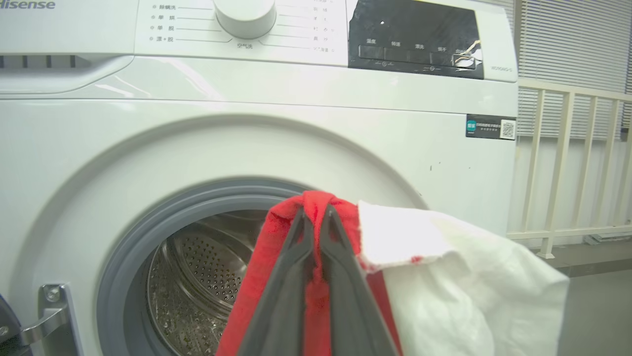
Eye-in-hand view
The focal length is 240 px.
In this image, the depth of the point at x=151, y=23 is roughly 21 centimeters.
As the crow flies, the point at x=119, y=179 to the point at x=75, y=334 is 18 centimeters.
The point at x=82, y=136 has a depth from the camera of 21 centimeters.
